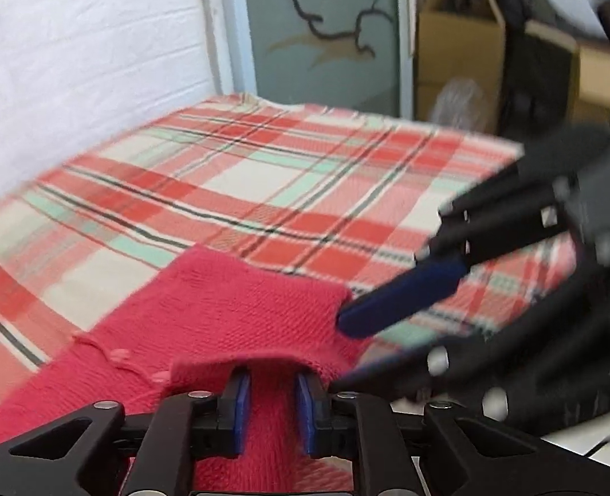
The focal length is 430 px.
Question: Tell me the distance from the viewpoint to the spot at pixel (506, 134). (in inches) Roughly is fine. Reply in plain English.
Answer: The photo places the spot at pixel (506, 134) at a depth of 66 inches.

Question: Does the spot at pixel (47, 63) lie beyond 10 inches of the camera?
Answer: yes

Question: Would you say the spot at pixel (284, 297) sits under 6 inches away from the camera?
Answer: no

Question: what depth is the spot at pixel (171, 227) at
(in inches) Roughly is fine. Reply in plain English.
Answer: Along the camera's viewing axis, the spot at pixel (171, 227) is 15 inches out.

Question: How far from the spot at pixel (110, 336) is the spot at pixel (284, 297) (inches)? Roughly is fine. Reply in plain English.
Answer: The estimated distance from the spot at pixel (110, 336) to the spot at pixel (284, 297) is 4 inches.

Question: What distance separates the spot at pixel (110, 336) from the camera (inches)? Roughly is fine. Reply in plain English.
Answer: Seen from the camera, the spot at pixel (110, 336) lies at a depth of 9 inches.

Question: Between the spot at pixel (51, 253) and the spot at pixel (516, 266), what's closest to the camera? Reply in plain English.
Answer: Of the spot at pixel (51, 253) and the spot at pixel (516, 266), nearest the camera position is the spot at pixel (516, 266).

